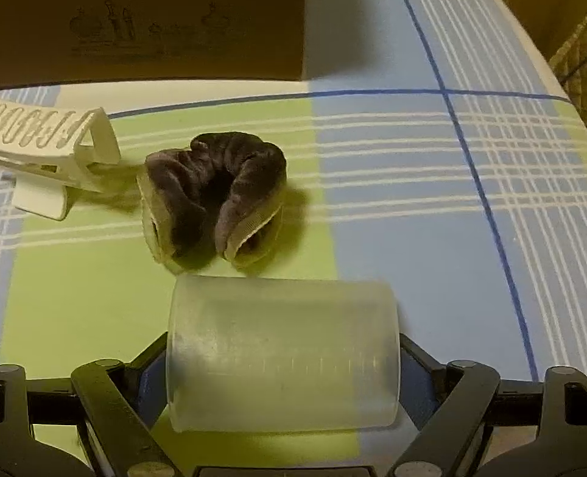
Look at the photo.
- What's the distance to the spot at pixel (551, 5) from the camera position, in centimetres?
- 66.9 centimetres, roughly.
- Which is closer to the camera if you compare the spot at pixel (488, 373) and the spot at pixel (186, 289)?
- The closer one is the spot at pixel (488, 373).
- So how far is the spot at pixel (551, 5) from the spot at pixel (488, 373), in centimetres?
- Around 86.0 centimetres.
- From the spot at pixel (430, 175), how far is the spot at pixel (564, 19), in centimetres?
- I get 77.8 centimetres.
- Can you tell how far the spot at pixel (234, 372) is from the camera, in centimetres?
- 12.2 centimetres.
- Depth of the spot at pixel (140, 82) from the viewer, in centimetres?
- I'd estimate 23.8 centimetres.
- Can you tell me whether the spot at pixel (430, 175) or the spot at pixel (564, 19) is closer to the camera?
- The spot at pixel (430, 175) is the nearer one.
